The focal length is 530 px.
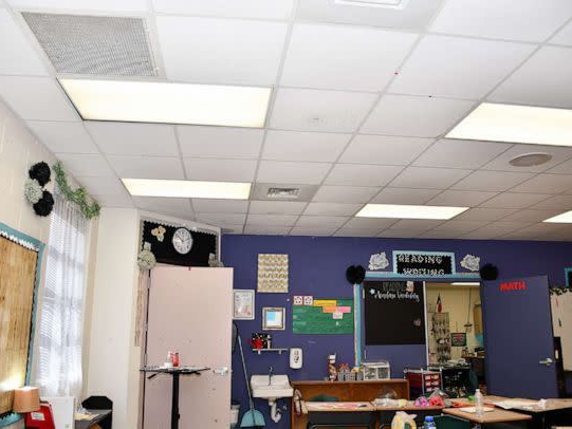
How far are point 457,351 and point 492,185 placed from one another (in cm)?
762

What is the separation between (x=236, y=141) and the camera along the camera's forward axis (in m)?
4.39

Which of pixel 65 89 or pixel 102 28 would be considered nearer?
pixel 102 28

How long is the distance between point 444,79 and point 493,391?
242 inches

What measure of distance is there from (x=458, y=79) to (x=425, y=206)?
3456 millimetres

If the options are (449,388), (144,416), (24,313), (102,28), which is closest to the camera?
(102,28)

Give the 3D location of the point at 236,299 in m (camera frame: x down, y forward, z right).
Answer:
(1.29, 8.03, -0.75)

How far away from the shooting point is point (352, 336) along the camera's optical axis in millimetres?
8144

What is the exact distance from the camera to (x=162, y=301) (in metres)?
6.70

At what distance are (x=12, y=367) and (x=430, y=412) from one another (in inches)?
166

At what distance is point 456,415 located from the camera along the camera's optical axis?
5146 millimetres

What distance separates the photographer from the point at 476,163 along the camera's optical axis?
4.95m

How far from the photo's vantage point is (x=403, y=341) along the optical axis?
8.24m

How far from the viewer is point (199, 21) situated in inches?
107

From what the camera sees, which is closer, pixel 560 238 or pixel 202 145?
pixel 202 145

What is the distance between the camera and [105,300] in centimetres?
624

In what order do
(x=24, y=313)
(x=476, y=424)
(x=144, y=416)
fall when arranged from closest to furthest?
(x=24, y=313)
(x=476, y=424)
(x=144, y=416)

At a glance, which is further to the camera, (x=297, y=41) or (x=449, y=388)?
(x=449, y=388)

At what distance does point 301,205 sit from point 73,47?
387 centimetres

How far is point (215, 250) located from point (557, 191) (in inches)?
176

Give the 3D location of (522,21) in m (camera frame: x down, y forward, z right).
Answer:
(-0.99, 2.73, 1.22)

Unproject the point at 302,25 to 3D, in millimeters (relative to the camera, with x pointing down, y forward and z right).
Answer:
(-981, 2758, 88)

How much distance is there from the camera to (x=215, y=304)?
680cm
